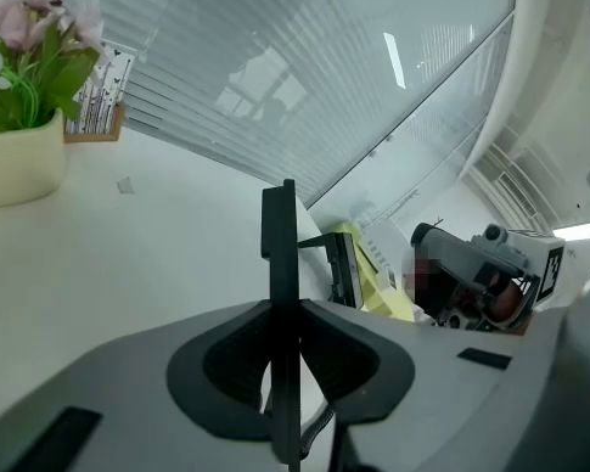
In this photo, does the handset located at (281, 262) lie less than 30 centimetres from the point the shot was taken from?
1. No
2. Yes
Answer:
2
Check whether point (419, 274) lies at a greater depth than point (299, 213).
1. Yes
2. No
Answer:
2
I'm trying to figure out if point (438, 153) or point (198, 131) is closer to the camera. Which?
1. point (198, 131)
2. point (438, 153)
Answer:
1
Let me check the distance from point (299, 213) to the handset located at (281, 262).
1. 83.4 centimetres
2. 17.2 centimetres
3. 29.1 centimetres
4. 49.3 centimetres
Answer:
4
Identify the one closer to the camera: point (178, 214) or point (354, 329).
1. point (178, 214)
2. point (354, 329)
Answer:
2
